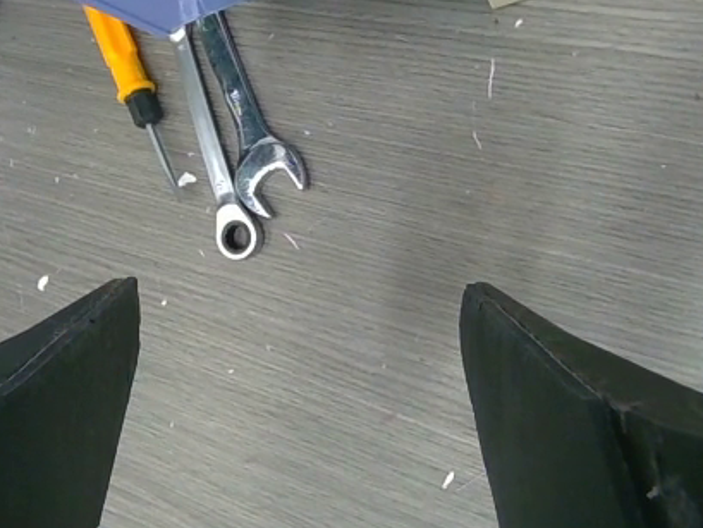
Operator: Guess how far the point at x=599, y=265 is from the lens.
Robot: 27.4 cm.
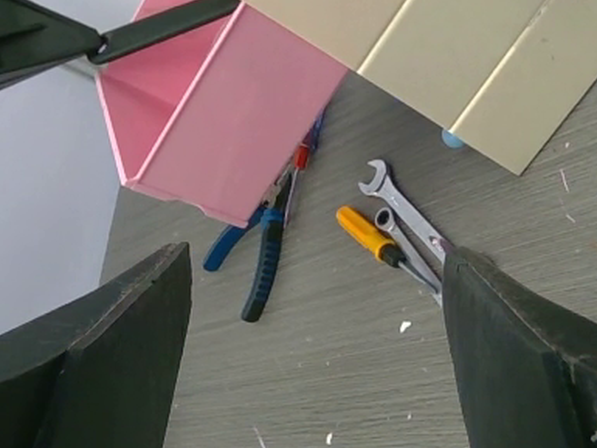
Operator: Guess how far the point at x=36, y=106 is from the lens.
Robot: 98.0 cm.
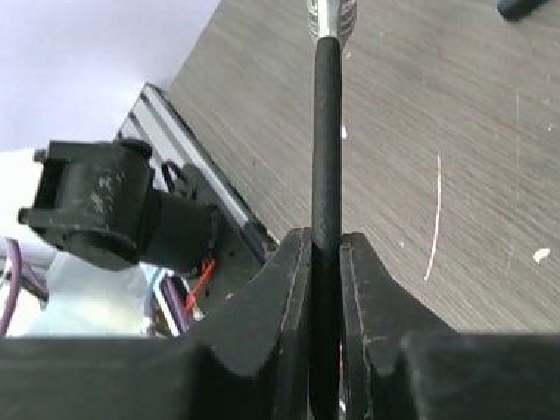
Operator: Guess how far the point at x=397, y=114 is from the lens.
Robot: 39.7 cm.
